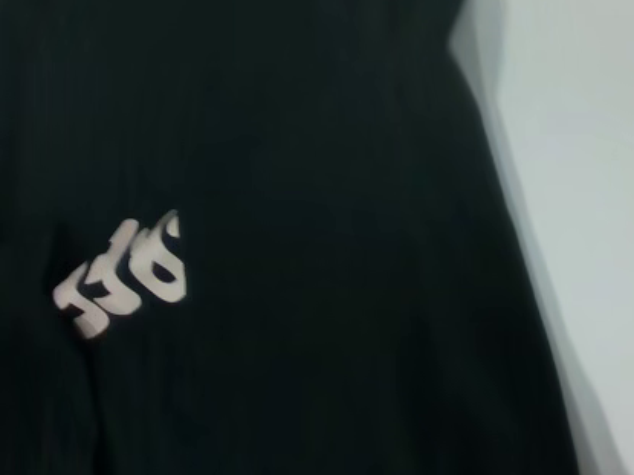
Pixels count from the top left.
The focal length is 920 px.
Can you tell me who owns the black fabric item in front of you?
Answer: I can't tell who owns it from this picture.
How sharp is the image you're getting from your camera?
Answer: It's rather blurry, with soft edges and little fine detail.
Along the viewing direction, how far away is the shirt located at (272,96)? Round it.
Answer: 0.36 m
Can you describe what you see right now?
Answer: I see a large piece of black fabric, possibly a garment, with pale lettering or a pale design on its left side, lying against a white surface visible on the right.
